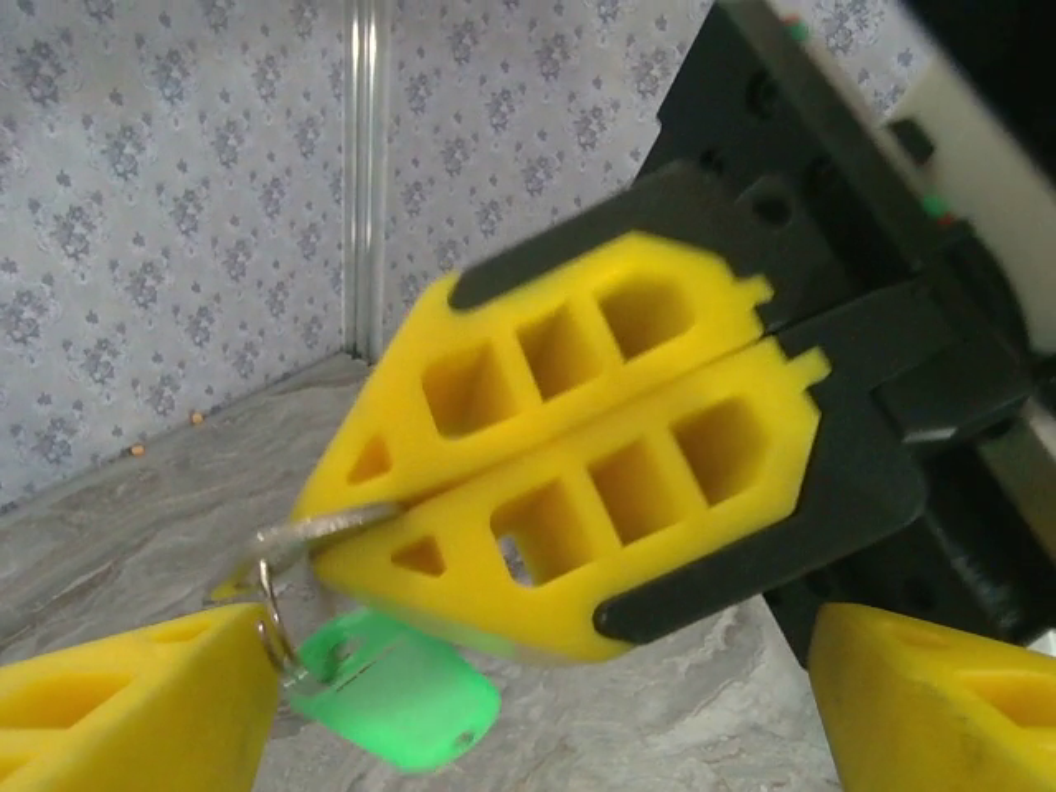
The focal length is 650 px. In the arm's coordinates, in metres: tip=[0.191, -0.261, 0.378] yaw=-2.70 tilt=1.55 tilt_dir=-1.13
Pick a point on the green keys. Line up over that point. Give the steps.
Green keys: pixel (396, 708)
Going straight down, the gripper lands at: (545, 640)
Error right in the image: about -0.019 m
Error up in the image: about -0.009 m
Image right, in the arm's axes = (cos(yaw), sin(yaw)) = (cos(-2.70), sin(-2.70)) = (-0.904, -0.427)
Image up, in the arm's axes = (-sin(yaw), cos(yaw)) = (0.427, -0.904)
Move = error right * image right + error up * image up = -0.019 * (-0.904, -0.427) + (-0.009) * (0.427, -0.904) = (0.013, 0.016) m
Goal = tip + move = (0.191, -0.261) + (0.013, 0.016) = (0.204, -0.245) m
Length of the move = sqrt(0.013^2 + 0.016^2) = 0.021 m
Lined up to begin with (within 0.02 m)? 0.021 >= 0.02, so no
